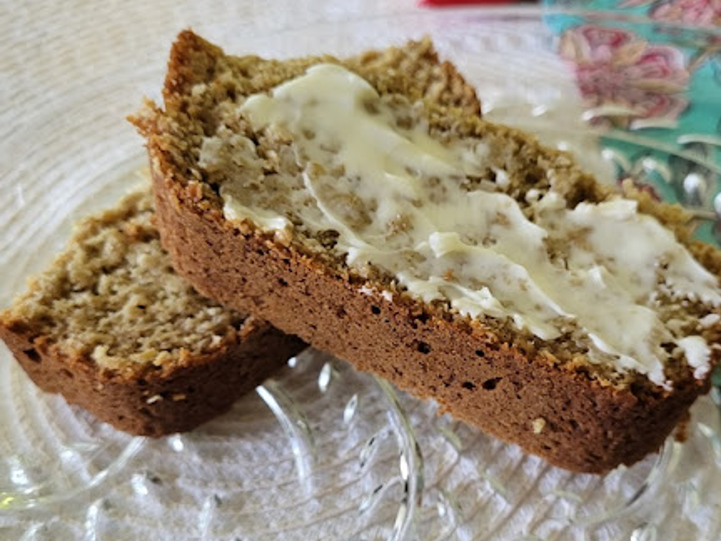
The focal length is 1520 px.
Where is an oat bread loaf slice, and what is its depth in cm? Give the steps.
Position in the image: (438, 252)
Endpoints: (142, 112), (708, 378)
Span in the image = √((708 - 142)² + (378 - 112)²) = 625 px
Actual span ≈ 12.1 cm
Distance from the camera = focal length · actual span / span in the image = 1520 · 12.1 / 625 = 29.4 cm
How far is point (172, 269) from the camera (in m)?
0.31
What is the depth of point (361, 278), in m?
0.29
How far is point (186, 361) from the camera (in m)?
0.29
